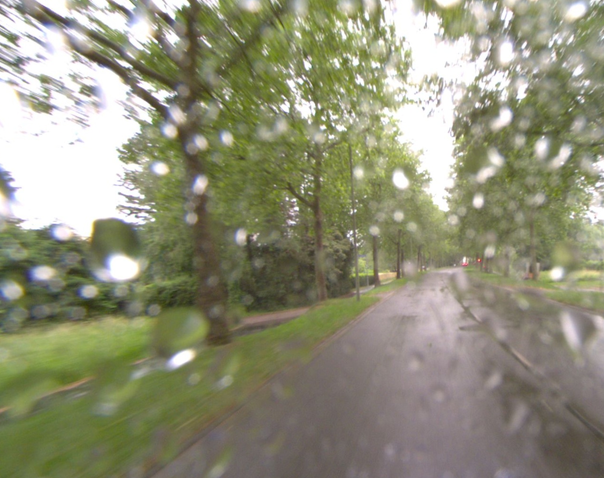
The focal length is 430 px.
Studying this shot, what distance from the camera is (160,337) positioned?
817 inches

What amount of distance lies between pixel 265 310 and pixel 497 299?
1792 centimetres

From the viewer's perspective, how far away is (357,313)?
15175 millimetres

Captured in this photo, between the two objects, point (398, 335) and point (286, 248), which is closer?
point (398, 335)

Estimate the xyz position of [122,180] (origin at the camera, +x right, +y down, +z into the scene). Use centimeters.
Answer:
(-1588, -540, 4830)

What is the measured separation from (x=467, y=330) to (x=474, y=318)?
2.75 meters

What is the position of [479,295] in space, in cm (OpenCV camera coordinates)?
(1023, 317, 2287)

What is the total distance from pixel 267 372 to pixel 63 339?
1556cm

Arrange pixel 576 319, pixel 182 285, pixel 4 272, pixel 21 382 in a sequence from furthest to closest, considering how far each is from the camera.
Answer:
pixel 182 285, pixel 4 272, pixel 21 382, pixel 576 319

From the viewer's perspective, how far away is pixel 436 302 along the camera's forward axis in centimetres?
1957

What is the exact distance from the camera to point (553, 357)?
684cm

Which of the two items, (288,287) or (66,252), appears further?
(288,287)

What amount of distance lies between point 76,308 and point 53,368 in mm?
12473

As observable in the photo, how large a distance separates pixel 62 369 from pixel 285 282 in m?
20.0

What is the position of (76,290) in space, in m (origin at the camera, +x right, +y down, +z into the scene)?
(-10.83, 2.76, 26.01)

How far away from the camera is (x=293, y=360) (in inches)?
315

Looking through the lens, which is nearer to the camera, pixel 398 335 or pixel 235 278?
pixel 398 335

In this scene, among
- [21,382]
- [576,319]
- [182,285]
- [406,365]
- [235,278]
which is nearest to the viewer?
[406,365]

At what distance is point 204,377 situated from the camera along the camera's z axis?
23.9 ft

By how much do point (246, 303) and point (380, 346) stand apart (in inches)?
930

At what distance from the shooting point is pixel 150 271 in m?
39.4

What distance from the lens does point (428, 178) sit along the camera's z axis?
41.6 metres

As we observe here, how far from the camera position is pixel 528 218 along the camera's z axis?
1283 inches
